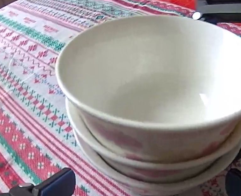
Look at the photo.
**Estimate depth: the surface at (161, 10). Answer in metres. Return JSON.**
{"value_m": 0.369}

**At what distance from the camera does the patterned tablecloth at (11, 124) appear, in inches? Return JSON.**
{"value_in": 8.5}

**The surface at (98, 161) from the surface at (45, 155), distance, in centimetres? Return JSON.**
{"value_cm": 8.9}

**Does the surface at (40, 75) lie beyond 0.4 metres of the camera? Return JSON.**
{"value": false}

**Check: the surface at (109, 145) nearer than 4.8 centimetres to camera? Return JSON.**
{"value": false}

